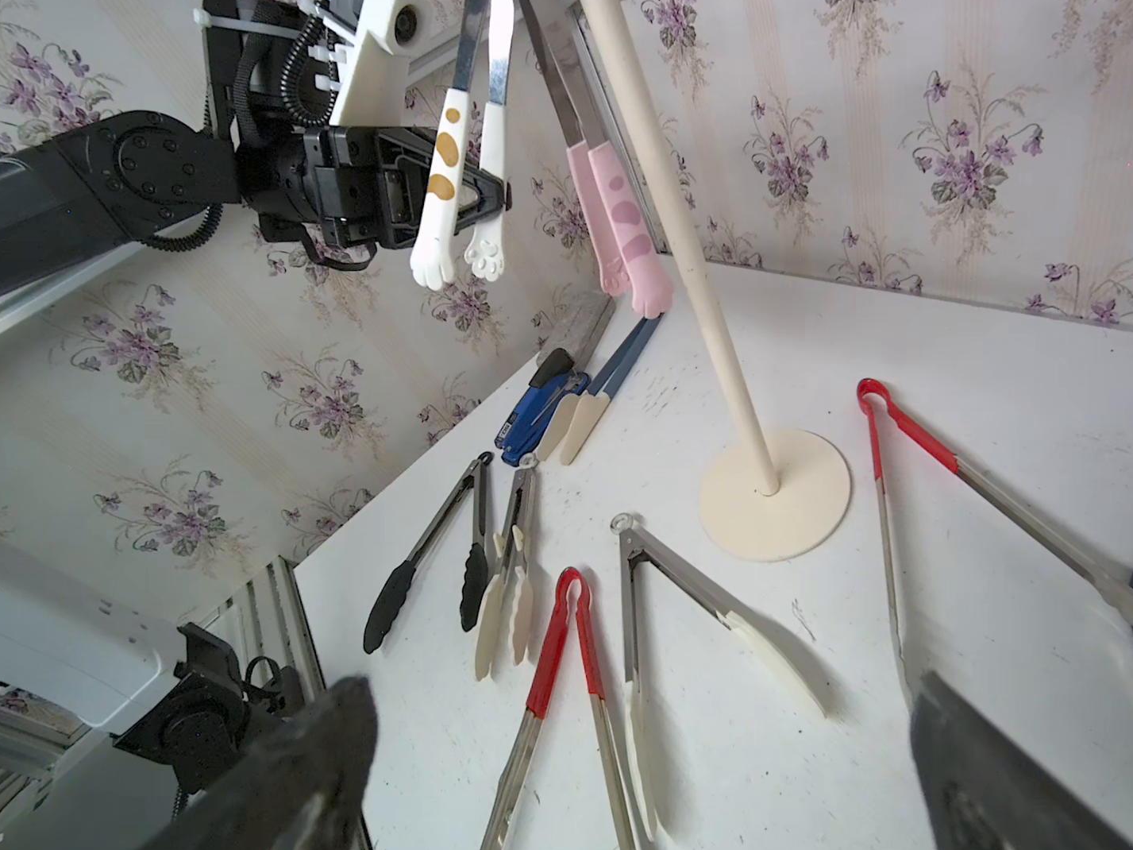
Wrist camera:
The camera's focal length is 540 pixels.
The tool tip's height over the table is 30.7 centimetres.
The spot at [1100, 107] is 15.6 centimetres above the table.
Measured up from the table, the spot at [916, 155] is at 12.7 centimetres.
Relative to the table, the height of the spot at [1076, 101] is 16.2 centimetres.
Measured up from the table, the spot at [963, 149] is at 13.0 centimetres.
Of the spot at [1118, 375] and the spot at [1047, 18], the spot at [1118, 375] is lower.
